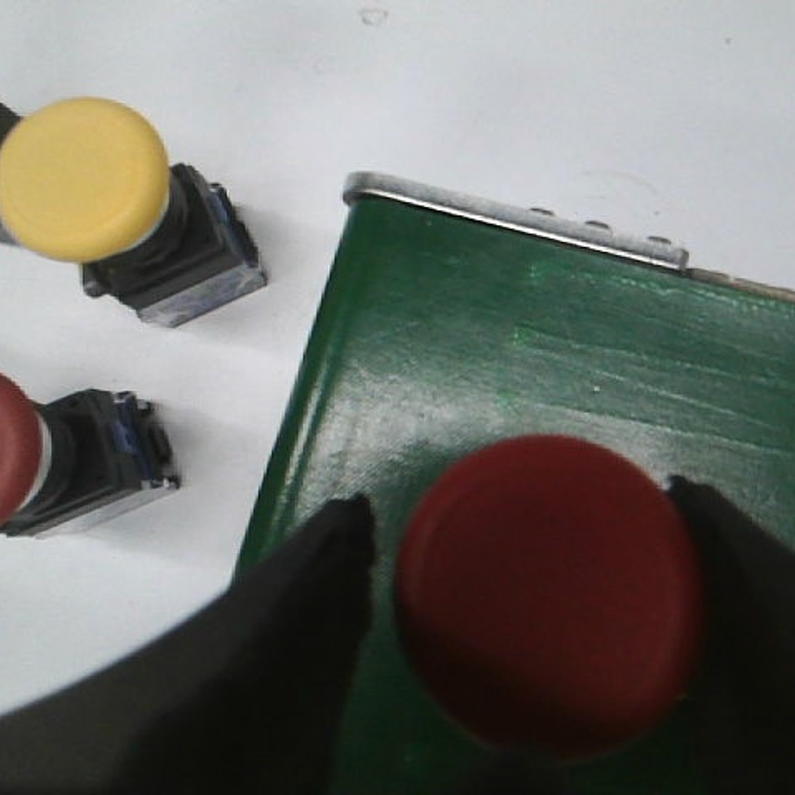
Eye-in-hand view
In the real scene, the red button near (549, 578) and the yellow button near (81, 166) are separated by 14.6 centimeters, point to point.
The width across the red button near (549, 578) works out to 3.8 centimeters.
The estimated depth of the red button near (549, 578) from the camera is 9.8 centimeters.
